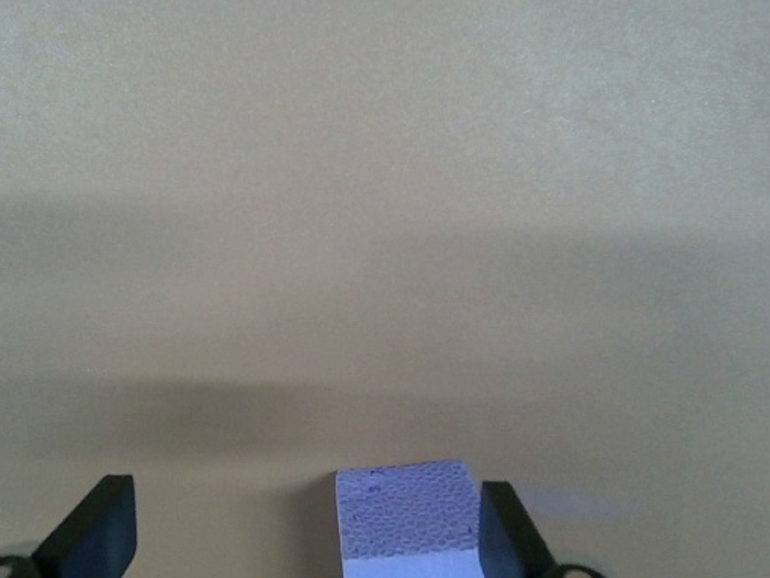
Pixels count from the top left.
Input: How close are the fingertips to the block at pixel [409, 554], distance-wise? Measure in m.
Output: Around 0.065 metres.
